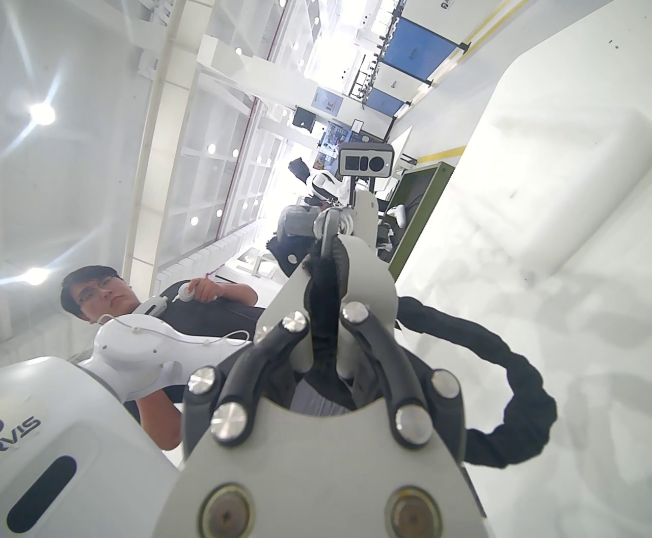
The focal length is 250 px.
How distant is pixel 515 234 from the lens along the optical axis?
0.27m

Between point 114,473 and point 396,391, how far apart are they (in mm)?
345

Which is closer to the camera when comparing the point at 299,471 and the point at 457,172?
the point at 299,471

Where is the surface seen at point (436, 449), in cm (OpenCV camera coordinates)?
(2.5, 4.2, 5.2)

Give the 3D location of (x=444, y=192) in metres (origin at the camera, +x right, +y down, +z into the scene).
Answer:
(0.275, -0.151, 0.545)

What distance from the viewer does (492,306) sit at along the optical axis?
1.018 ft

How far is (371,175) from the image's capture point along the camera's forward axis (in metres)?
0.30

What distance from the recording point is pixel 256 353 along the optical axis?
7.5 cm

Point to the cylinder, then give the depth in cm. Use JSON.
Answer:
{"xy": [332, 222], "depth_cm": 12.9}

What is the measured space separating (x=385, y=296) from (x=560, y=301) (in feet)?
0.82

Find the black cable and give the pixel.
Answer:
[532, 401]

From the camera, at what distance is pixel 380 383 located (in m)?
0.07

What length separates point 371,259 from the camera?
4.31 inches

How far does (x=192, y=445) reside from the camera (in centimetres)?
5.8

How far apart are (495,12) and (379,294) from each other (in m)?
4.04

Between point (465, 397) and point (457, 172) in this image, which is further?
point (457, 172)

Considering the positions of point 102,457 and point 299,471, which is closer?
point 299,471

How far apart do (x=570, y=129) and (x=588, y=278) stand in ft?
0.54

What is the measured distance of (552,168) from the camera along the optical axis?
0.890 feet
